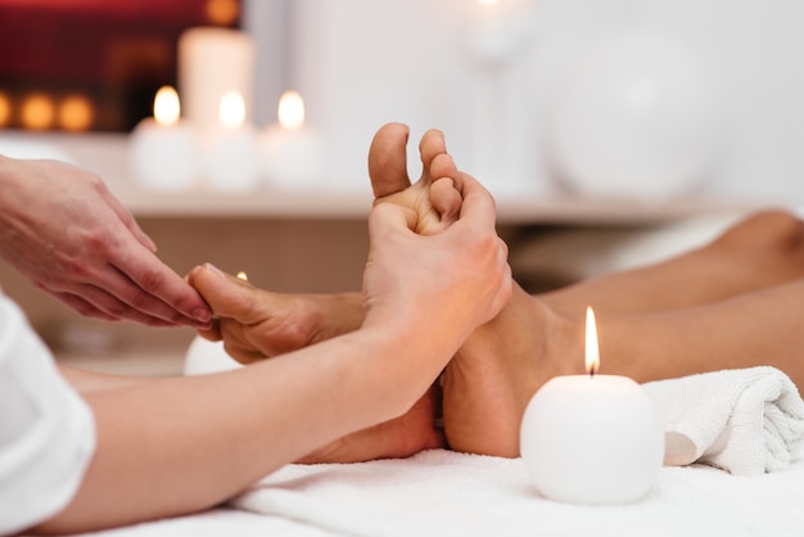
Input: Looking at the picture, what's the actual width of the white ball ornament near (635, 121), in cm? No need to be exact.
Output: roughly 22 cm
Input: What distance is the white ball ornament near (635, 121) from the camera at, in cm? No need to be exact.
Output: roughly 234 cm
